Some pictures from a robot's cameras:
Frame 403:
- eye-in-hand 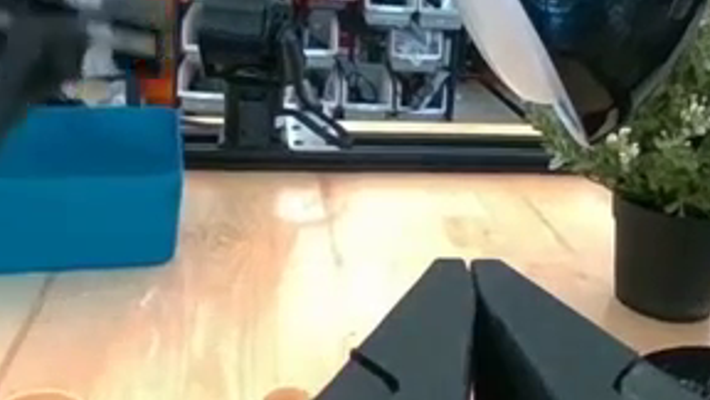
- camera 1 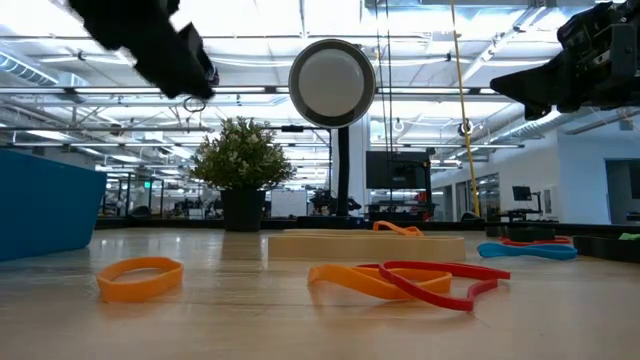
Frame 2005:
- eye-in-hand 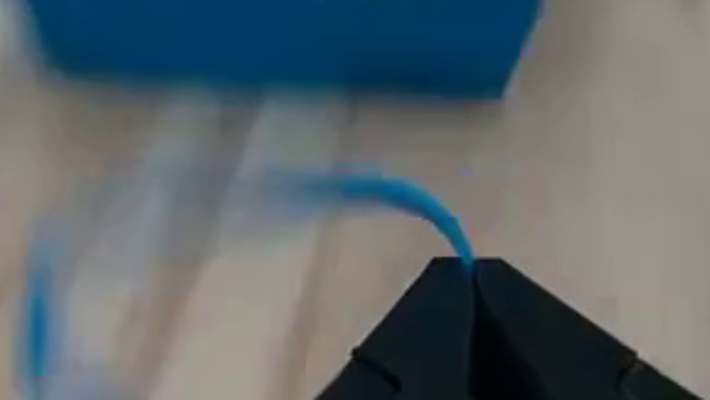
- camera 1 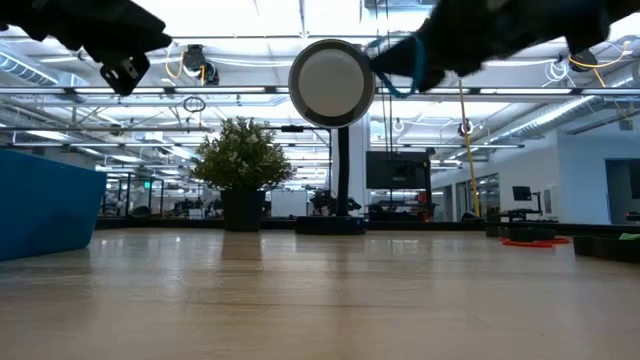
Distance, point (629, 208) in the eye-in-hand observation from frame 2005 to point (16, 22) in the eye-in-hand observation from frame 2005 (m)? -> About 0.325 m
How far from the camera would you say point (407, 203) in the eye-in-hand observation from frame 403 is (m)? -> About 0.693 m
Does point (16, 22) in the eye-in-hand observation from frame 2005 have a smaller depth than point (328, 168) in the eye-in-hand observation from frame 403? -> Yes
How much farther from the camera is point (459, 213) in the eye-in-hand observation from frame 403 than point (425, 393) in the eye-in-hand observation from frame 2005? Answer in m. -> 0.604 m
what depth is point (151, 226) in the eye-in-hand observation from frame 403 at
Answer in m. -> About 0.538 m
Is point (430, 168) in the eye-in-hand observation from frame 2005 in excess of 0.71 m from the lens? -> No
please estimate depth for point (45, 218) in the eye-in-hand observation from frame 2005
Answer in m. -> About 0.325 m
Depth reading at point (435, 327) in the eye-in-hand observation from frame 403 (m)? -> About 0.083 m
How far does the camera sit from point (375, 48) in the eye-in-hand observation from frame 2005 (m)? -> About 0.366 m
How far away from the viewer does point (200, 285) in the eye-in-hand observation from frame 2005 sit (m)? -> About 0.306 m
